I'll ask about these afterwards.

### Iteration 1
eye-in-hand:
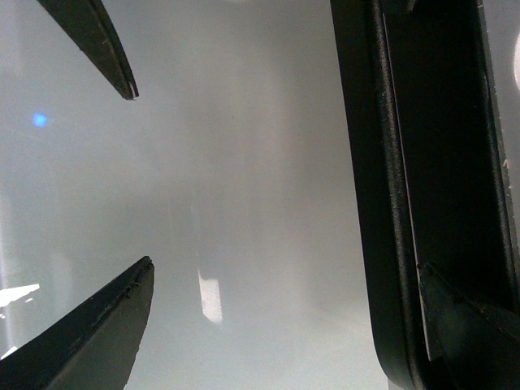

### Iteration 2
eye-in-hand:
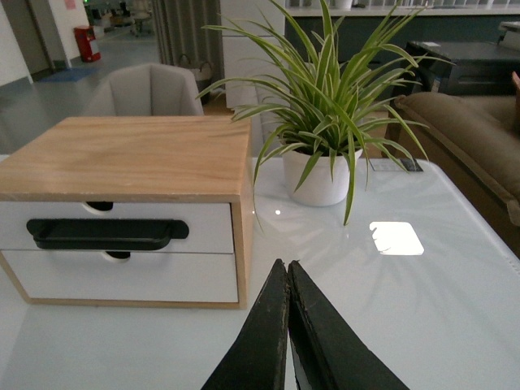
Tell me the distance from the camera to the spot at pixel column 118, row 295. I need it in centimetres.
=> Around 47.5 cm
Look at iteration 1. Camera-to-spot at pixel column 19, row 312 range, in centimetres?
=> Around 18.1 cm
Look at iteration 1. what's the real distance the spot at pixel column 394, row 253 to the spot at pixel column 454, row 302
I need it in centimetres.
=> Around 2.0 cm
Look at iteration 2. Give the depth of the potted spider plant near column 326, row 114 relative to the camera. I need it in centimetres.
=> Around 61.3 cm
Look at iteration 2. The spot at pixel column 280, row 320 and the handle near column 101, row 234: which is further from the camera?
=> The handle near column 101, row 234
